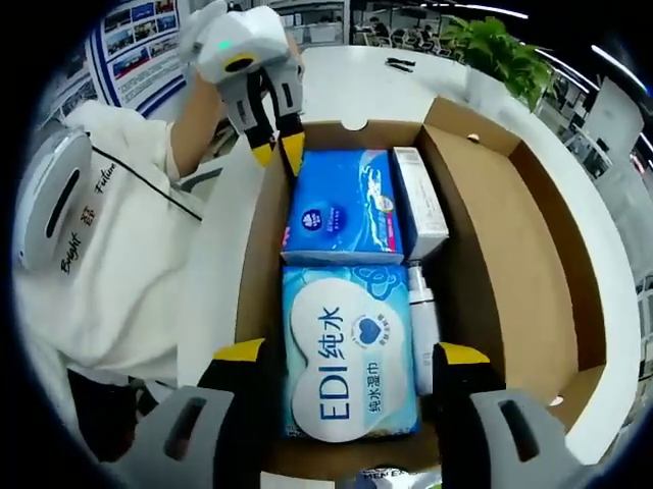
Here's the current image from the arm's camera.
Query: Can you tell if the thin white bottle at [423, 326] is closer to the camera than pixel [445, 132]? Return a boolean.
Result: true
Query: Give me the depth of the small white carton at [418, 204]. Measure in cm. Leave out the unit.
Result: 17.7
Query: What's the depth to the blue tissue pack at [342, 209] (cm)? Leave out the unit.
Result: 18.0
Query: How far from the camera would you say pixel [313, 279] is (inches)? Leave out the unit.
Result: 6.1
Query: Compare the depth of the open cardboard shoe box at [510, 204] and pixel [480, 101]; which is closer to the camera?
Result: open cardboard shoe box at [510, 204]
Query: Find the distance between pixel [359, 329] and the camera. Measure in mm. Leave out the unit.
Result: 130
